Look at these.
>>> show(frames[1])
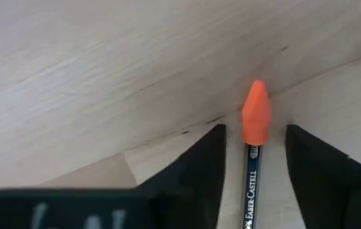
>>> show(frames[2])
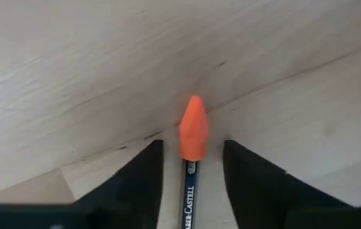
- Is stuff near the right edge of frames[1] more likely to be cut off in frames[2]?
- no
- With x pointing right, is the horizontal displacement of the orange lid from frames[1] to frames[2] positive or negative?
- negative
